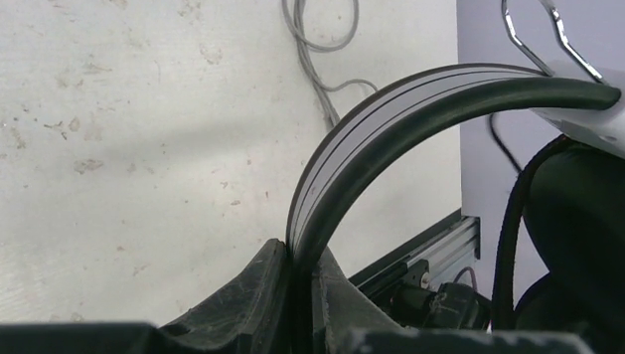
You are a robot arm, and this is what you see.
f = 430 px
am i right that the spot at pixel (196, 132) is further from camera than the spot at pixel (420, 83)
yes

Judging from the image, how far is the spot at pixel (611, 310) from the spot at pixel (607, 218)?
approx. 3.8 cm

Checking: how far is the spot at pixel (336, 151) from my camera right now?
approx. 12.6 cm

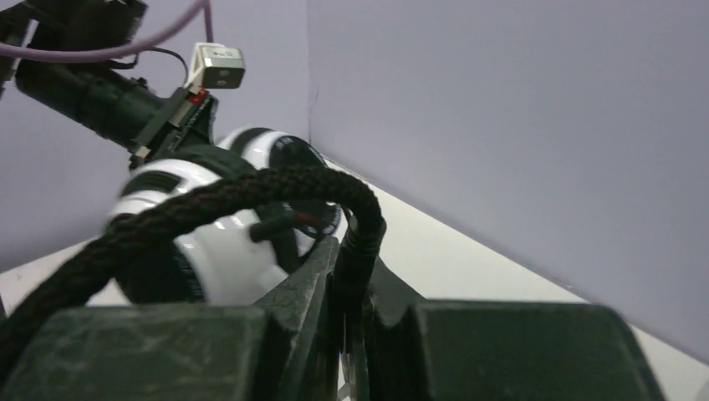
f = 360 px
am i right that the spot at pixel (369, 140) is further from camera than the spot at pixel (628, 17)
yes

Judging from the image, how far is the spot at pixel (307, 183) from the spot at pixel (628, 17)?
approx. 57.6 cm

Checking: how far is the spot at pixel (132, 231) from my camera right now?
approx. 6.0 cm

